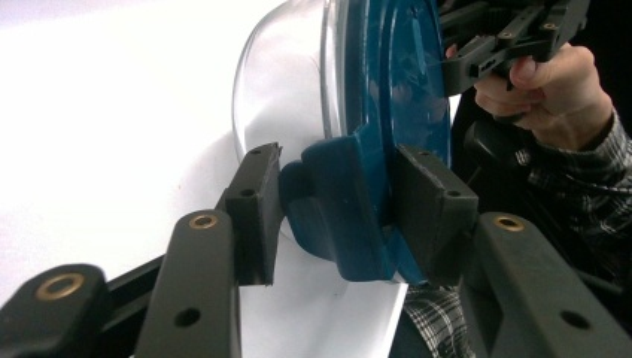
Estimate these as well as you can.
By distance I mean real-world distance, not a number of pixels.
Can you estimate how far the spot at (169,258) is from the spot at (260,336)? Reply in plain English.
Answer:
As the crow flies, the spot at (260,336) to the spot at (169,258) is 95 mm.
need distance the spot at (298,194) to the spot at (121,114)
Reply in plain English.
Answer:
From the spot at (298,194) to the spot at (121,114) it is 103 mm.
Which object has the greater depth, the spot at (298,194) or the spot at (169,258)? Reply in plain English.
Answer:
Given the spot at (298,194) and the spot at (169,258), the farther one from the lens is the spot at (298,194).
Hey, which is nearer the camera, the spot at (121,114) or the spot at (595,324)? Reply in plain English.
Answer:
Depth-wise, of the spot at (121,114) and the spot at (595,324), the nearer is the spot at (595,324).
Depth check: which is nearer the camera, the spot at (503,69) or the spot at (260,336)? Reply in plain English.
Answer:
Comparing the spot at (503,69) and the spot at (260,336), the smaller distance from the camera belongs to the spot at (260,336).
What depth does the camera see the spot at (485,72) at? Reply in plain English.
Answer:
From the look of it, the spot at (485,72) is 184 mm from the camera.
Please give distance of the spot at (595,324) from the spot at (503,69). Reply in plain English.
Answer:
The distance of the spot at (595,324) from the spot at (503,69) is about 234 mm.
